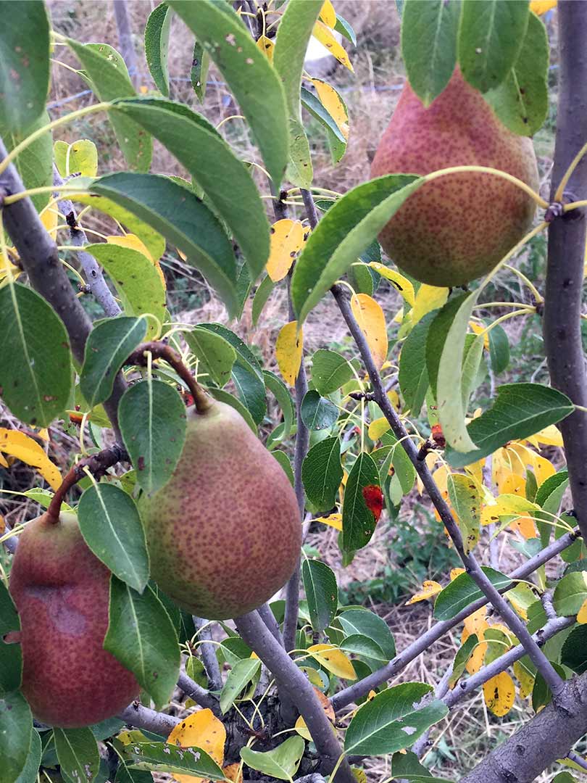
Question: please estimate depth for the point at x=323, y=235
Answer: Approx. 45.5 centimetres

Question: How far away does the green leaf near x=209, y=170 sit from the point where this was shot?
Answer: Approx. 44.2 centimetres

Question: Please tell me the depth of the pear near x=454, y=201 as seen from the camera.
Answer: Approx. 47.6 centimetres

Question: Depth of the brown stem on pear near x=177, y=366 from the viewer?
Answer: Approx. 50.3 centimetres

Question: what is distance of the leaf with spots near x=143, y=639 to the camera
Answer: Approx. 49.9 centimetres

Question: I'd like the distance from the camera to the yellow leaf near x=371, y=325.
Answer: Approx. 67.8 centimetres

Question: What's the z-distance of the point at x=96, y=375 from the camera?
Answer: Approx. 48.2 centimetres

